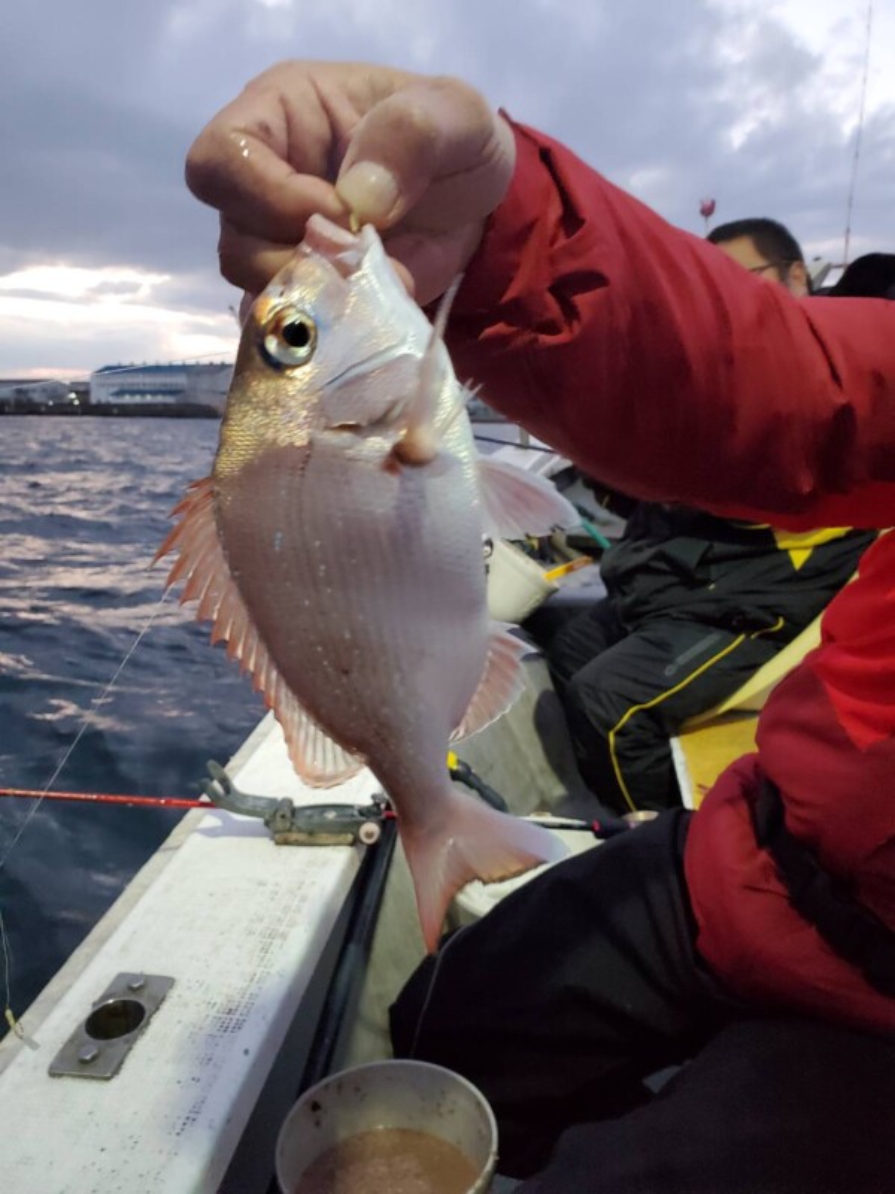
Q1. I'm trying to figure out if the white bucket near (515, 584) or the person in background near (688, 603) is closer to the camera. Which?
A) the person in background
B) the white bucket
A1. A) the person in background

